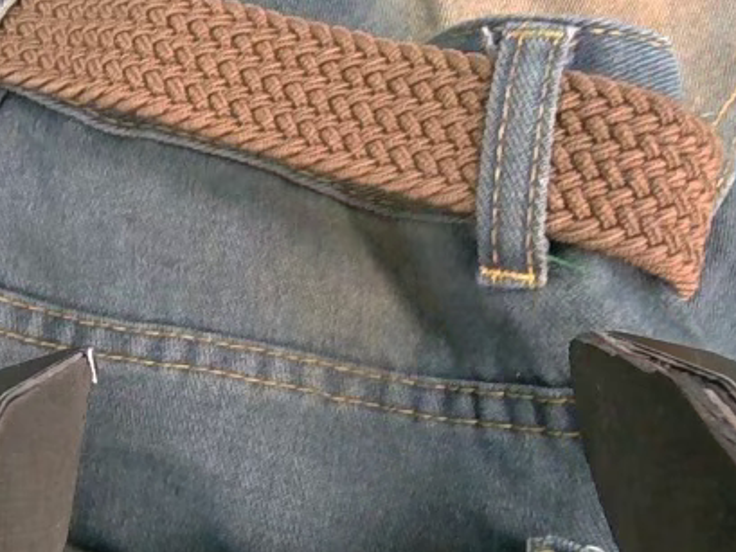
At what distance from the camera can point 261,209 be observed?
12.0 cm

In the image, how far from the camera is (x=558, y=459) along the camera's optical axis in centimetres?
10.6

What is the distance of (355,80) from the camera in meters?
0.113

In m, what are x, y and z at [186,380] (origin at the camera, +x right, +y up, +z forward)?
(-0.029, -0.017, 0.111)

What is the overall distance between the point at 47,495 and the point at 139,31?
78 millimetres

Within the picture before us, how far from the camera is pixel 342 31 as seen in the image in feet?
0.376

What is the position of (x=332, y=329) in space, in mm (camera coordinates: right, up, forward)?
(-6, -9, 115)

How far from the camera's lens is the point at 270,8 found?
0.137 meters

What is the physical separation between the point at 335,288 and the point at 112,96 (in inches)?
1.94

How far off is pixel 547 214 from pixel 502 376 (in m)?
0.025

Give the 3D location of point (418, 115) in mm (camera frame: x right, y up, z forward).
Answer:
(7, 24, 110)

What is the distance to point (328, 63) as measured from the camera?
11.3 cm

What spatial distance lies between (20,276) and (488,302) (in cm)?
7.8

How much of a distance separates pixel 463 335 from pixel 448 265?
1.1 cm

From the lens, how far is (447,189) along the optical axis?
0.352ft

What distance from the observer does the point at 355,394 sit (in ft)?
0.369

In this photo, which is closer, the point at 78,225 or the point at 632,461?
the point at 632,461

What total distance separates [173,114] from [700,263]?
85mm

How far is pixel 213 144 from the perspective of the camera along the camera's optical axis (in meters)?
0.119

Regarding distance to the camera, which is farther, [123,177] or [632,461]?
[123,177]
